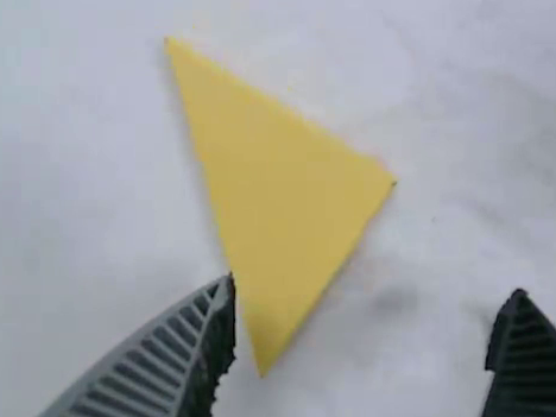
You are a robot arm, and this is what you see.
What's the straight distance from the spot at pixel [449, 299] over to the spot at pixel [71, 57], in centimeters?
13.1 centimeters
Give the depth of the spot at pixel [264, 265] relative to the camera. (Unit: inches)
6.4 inches
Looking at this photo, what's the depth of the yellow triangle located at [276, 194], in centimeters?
15.6 centimeters
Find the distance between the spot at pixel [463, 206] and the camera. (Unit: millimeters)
145 millimeters
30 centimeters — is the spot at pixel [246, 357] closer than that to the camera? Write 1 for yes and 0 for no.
1
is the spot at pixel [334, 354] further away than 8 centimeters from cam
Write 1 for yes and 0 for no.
1
